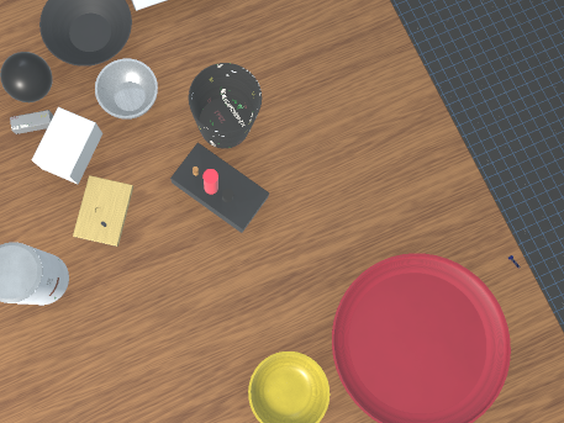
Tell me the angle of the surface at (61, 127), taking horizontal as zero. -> 0 deg
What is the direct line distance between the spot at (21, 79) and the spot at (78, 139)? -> 103 mm
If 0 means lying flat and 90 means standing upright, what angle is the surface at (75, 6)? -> 40 deg
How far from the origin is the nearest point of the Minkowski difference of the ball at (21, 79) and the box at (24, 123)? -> 13 mm
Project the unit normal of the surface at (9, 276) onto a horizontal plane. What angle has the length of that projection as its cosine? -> 90 deg
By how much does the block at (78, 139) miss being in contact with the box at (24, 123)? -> 10 mm
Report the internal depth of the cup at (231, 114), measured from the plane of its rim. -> 88 mm
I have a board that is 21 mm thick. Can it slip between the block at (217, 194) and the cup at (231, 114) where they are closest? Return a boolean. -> False
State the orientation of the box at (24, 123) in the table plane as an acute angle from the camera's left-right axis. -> 12 deg
